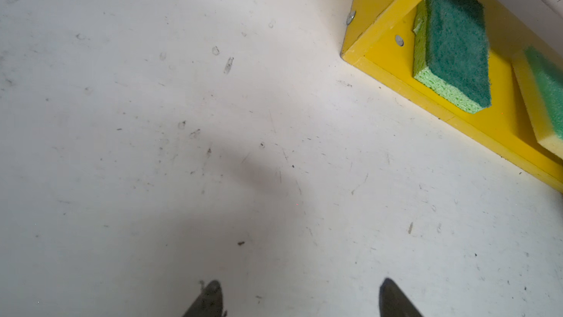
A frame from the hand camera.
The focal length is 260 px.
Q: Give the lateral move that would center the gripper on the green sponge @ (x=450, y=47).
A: 12.1 cm to the right
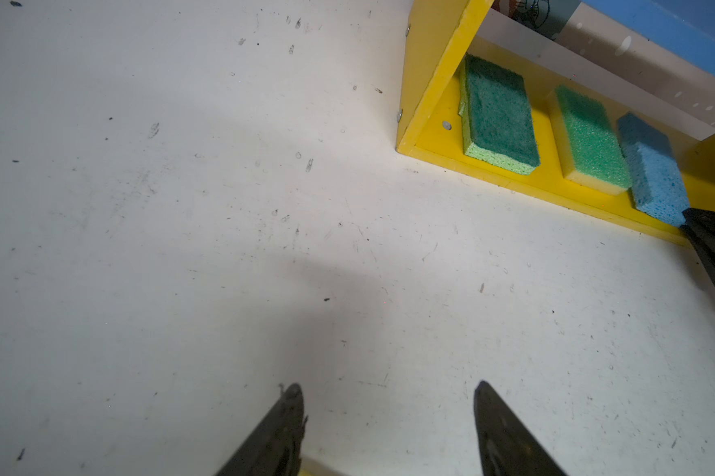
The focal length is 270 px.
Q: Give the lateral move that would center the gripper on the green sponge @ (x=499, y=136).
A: 9.8 cm to the right
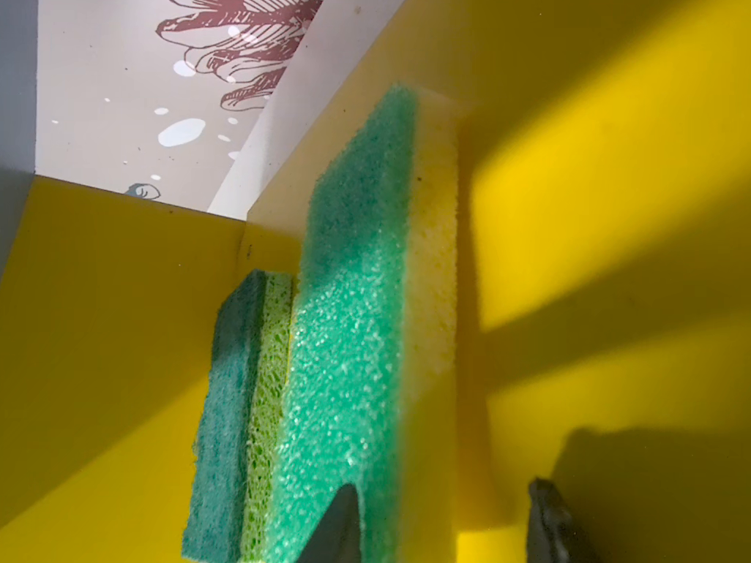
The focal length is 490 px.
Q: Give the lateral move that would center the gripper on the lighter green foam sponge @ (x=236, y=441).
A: 9.0 cm to the left
